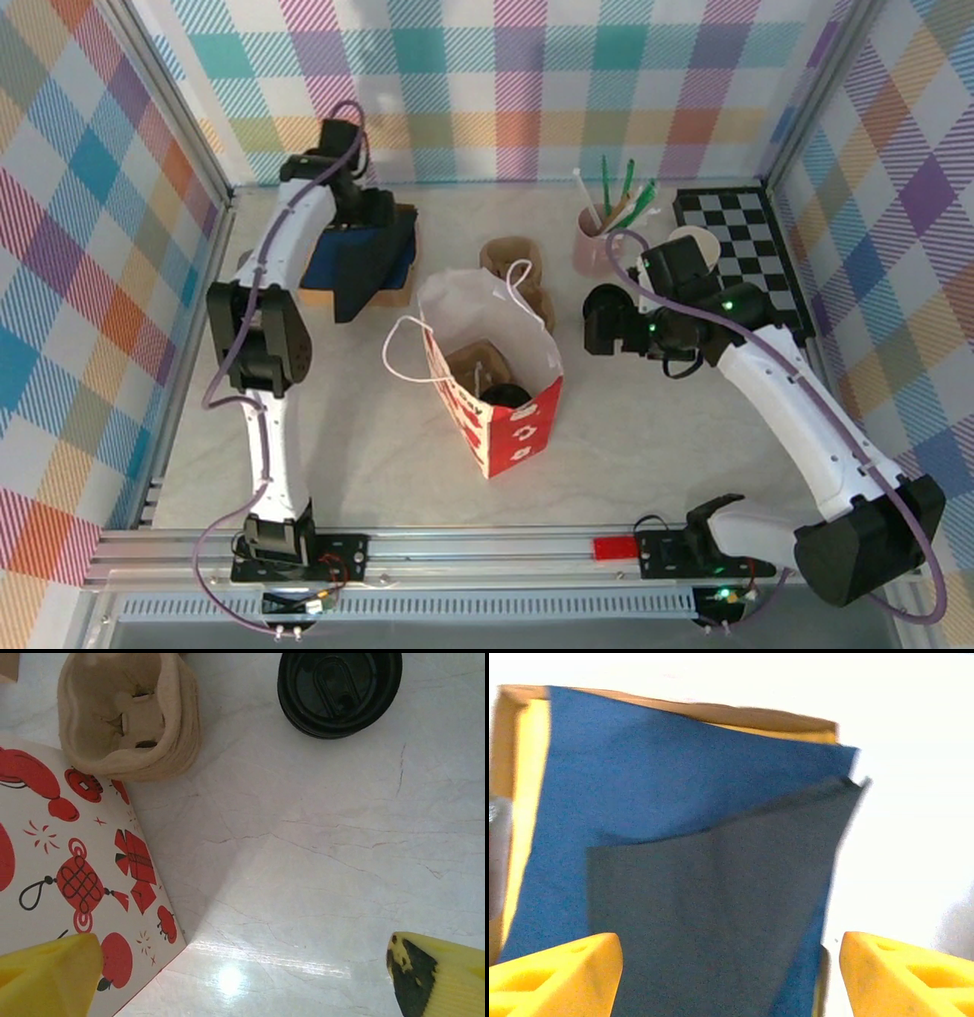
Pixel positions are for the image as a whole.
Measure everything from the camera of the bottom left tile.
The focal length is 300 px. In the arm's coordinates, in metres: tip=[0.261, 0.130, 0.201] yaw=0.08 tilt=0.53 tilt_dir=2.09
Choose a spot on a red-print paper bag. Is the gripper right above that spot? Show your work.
Red-print paper bag: pixel (68, 872)
Spot straight below the gripper: (292, 876)
Gap right in the picture ≈ -0.130 m
Gap up in the picture ≈ 0.015 m
Picture right, in the arm's axes = (cos(yaw), sin(yaw)) = (cos(0.08), sin(0.08)) = (0.997, 0.080)
Picture up, in the arm's axes = (-sin(yaw), cos(yaw)) = (-0.080, 0.997)
Move = gap right × picture right + gap up × picture up = -0.130 × (0.997, 0.080) + 0.015 × (-0.080, 0.997) = (-0.131, 0.005) m
Goal = tip + move = (0.261, 0.130) + (-0.131, 0.005) = (0.130, 0.135) m
Distance to move = √((-0.131)² + 0.005²) = 0.131 m
Lined up (within 0.02 m)? 0.131 ≥ 0.02, so no
